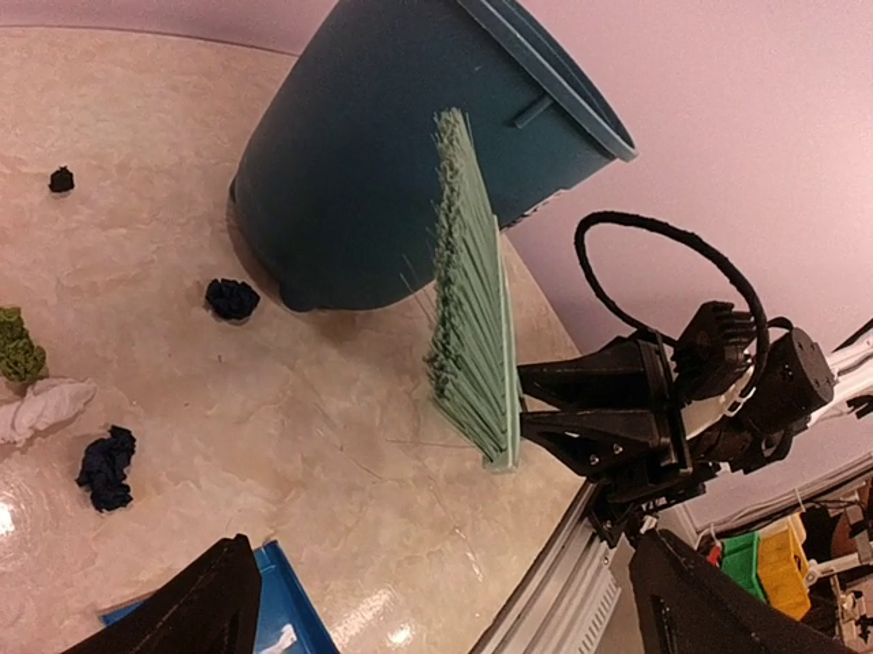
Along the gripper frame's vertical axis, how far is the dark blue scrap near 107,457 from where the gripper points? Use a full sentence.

The up/down move of the end effector in its own frame that lines it up with the dark blue scrap near 107,457 is 7.3 centimeters down.

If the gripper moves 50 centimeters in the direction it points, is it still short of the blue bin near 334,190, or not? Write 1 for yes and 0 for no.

0

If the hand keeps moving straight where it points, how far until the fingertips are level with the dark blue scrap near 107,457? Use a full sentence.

Along where the gripper points, the separation between its tips and the dark blue scrap near 107,457 is 10.2 centimeters.

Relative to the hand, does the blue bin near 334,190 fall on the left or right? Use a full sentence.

Aligning the TCP with the blue bin near 334,190 requires a shift to the left.

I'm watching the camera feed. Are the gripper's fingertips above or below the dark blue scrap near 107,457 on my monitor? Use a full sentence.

In the image, the gripper's fingertips are below the dark blue scrap near 107,457.

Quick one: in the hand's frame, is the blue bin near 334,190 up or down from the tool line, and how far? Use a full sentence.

The up/down move of the end effector in its own frame that lines it up with the blue bin near 334,190 is 3.6 centimeters up.

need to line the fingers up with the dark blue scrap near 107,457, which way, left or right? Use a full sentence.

With respect to the fingers, the dark blue scrap near 107,457 is located on the left.

